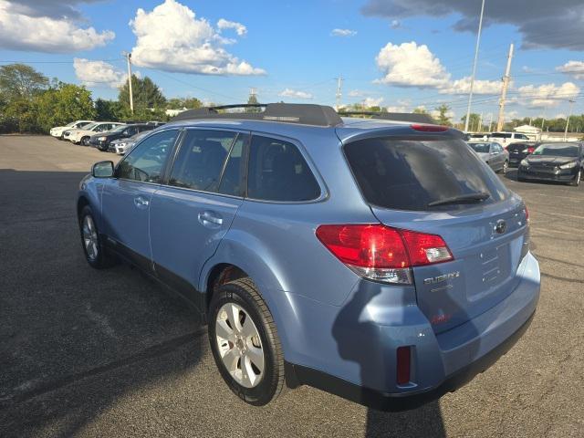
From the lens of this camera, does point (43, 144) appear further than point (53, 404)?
Yes

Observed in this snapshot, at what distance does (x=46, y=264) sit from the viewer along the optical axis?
5.14 meters

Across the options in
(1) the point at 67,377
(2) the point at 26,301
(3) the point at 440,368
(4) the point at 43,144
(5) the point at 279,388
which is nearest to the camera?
(3) the point at 440,368

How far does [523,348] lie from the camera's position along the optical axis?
3359mm

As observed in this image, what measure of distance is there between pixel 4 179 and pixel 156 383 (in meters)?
12.7

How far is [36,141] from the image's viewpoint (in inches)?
1346

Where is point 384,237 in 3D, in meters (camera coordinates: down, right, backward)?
(0.09, 0.44, -2.03)

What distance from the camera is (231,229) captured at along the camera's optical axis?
2.65 m

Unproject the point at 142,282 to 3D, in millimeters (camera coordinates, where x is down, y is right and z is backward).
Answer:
(679, -1597, -4566)

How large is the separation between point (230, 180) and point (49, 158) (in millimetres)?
21037

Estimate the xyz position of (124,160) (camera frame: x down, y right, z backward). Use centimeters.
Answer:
(-59, -168, -429)

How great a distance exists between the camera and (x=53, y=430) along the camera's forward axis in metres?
2.38

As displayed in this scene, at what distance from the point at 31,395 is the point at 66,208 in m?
6.70

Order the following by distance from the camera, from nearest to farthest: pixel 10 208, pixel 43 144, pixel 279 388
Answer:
pixel 279 388
pixel 10 208
pixel 43 144

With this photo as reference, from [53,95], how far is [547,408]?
179ft

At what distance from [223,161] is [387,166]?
1.21 metres

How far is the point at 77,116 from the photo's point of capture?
1843 inches

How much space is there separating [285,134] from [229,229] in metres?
0.68

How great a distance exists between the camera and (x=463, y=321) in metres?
2.22

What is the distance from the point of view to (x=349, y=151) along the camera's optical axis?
7.59 ft

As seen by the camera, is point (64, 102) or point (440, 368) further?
point (64, 102)

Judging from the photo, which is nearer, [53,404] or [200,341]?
[53,404]

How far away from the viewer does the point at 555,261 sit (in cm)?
561
